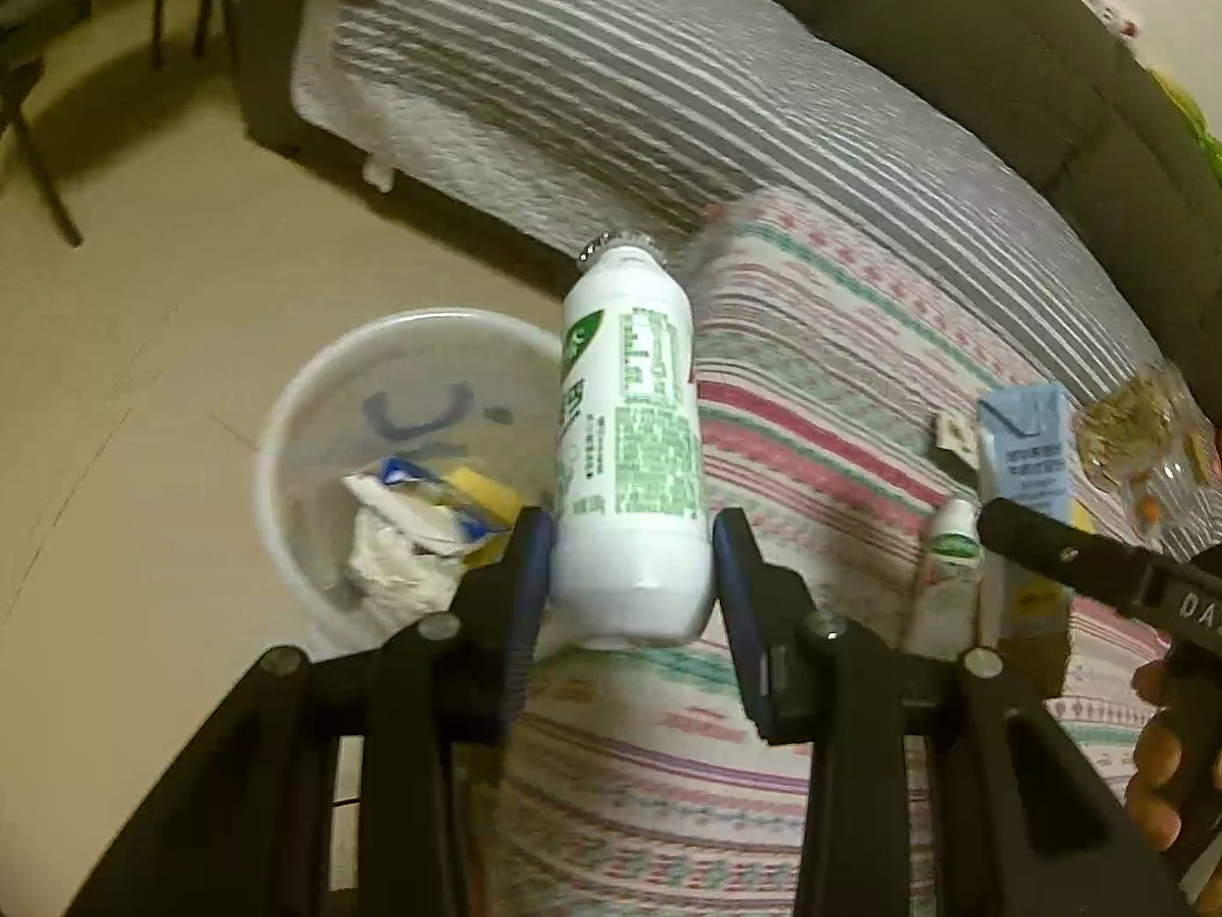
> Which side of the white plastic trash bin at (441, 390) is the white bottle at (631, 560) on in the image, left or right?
Right
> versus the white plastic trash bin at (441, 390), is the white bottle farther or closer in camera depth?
Closer
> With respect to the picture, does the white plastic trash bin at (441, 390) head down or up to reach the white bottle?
Down
